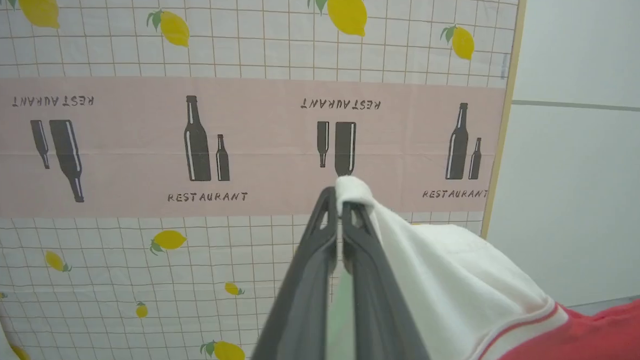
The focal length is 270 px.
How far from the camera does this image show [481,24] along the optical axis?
0.565m

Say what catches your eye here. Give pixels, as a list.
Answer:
- white sleeve (448,283)

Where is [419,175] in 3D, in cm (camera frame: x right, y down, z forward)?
(24.6, -1.1, 64.2)

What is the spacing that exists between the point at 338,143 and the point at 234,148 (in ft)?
0.761

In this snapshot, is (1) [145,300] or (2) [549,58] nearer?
(1) [145,300]

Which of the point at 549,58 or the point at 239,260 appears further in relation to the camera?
the point at 549,58

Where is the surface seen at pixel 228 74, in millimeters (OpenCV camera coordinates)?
(-190, -218, 547)

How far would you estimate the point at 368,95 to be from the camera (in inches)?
22.97

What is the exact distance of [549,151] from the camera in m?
0.832

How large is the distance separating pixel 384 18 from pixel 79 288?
0.962 m

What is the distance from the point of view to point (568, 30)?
0.727 meters

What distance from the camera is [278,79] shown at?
0.558 m

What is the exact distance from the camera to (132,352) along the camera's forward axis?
71.4 centimetres

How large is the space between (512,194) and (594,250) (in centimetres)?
48.7

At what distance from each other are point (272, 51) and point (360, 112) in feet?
0.740

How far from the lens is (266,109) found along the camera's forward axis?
1.879 ft

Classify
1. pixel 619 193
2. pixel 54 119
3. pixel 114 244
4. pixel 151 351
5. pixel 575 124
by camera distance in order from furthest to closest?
pixel 619 193, pixel 575 124, pixel 151 351, pixel 114 244, pixel 54 119

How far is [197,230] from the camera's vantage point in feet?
2.059
